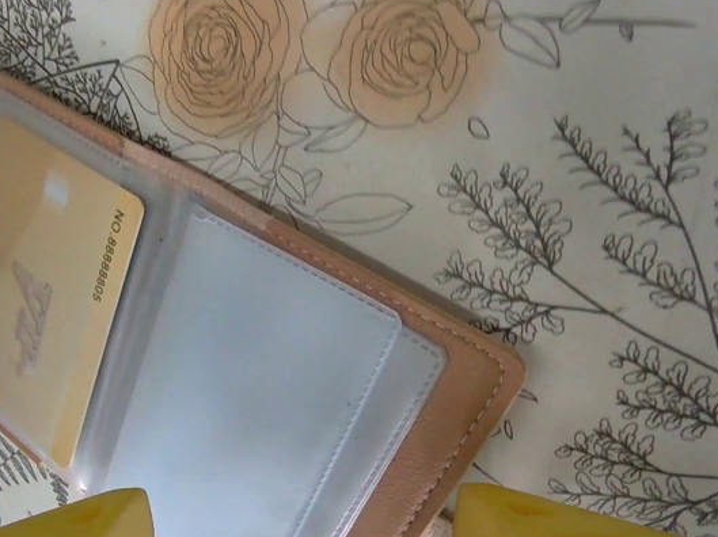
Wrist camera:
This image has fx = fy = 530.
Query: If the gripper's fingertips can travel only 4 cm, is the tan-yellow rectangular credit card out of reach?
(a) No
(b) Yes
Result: b
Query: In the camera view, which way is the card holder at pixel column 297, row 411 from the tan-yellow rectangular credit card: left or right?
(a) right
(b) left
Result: a
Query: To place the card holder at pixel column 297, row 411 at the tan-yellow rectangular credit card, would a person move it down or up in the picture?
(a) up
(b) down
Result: a
